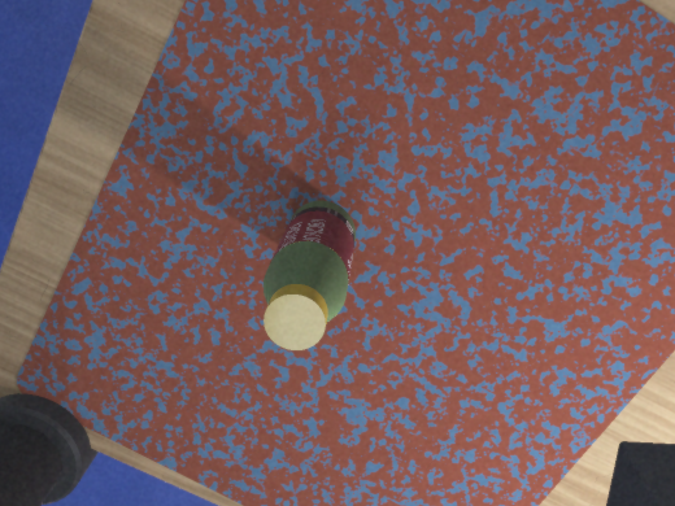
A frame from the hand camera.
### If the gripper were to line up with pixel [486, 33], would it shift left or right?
right

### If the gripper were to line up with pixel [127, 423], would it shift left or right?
left

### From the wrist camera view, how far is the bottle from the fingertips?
approximately 237 millimetres

